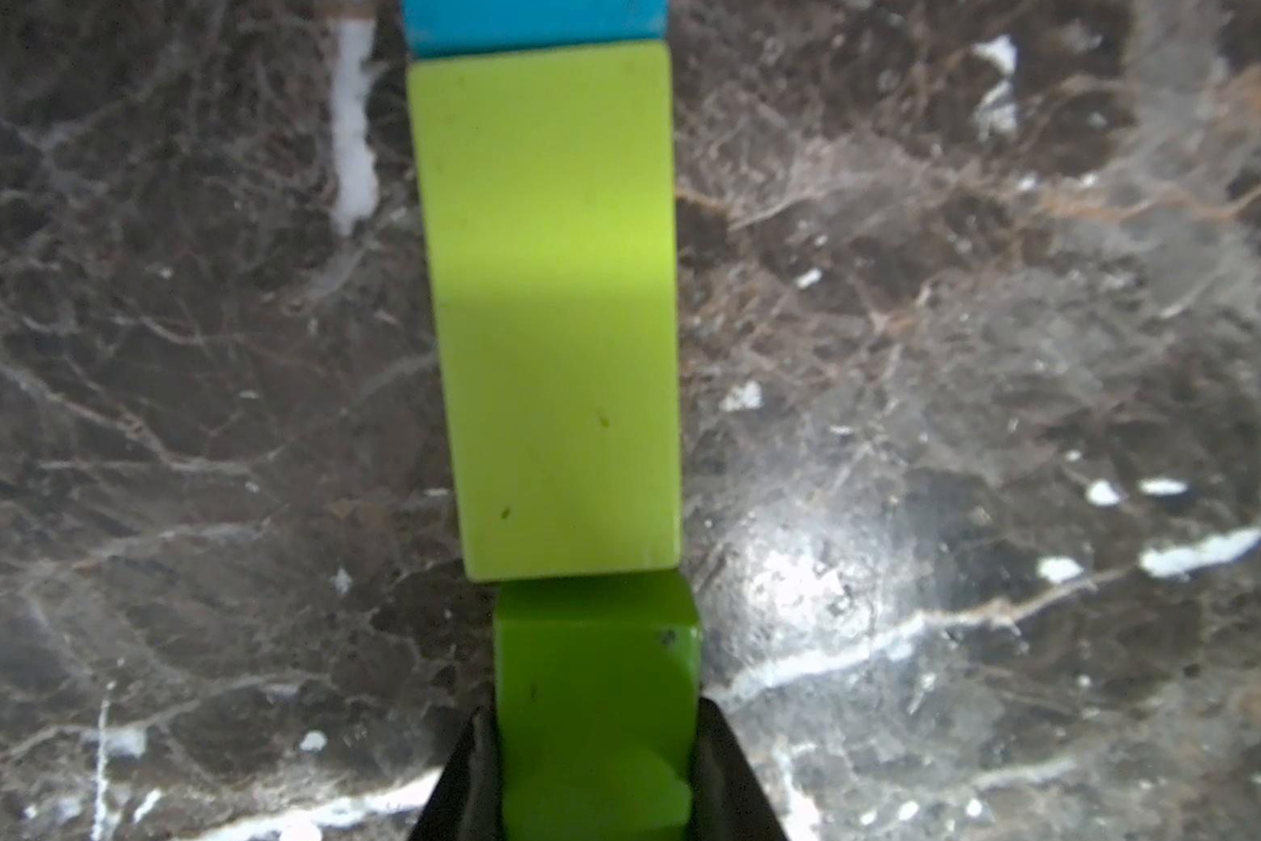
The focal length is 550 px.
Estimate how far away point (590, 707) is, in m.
0.079
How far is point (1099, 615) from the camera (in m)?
0.091
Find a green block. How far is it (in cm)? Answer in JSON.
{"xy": [539, 132], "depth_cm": 6.2}
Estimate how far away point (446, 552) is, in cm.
9.0
